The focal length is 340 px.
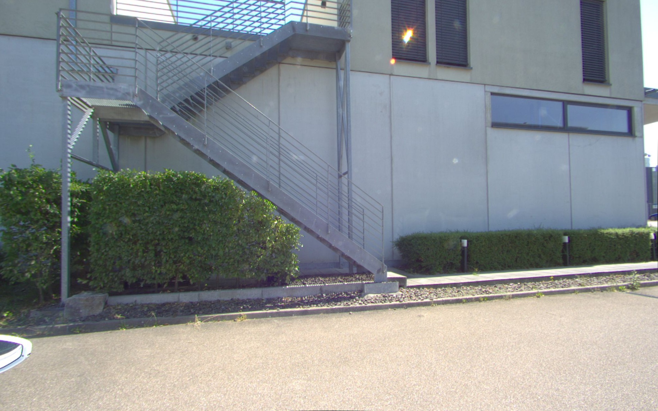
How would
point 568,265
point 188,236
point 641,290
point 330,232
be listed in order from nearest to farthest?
1. point 188,236
2. point 330,232
3. point 641,290
4. point 568,265

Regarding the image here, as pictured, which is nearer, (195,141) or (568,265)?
(195,141)

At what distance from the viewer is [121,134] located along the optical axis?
7125 mm

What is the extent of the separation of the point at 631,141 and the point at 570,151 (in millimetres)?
2468

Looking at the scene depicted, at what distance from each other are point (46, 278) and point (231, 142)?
401 centimetres

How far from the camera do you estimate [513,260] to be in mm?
7994

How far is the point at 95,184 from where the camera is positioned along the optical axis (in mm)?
6119

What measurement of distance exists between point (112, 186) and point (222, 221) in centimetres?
169

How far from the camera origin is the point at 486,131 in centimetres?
938

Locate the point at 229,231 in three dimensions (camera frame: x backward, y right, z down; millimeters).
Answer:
(-5405, -1601, 310)

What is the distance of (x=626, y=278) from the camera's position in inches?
287

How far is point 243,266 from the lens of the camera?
5.46 m

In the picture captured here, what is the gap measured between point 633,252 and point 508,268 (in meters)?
3.88

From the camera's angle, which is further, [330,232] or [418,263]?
[418,263]

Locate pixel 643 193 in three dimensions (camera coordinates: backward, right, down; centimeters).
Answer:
(-1067, 996, -56)

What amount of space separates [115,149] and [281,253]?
431 centimetres

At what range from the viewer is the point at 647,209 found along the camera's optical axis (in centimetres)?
1069

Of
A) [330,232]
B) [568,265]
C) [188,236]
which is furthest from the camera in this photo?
[568,265]

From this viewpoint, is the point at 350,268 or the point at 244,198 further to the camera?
the point at 350,268

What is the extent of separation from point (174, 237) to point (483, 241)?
6521 millimetres

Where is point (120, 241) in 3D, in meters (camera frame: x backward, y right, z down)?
(-5.05, -3.14, 0.44)

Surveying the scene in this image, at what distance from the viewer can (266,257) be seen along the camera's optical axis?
5.55 metres

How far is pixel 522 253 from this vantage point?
8.09m
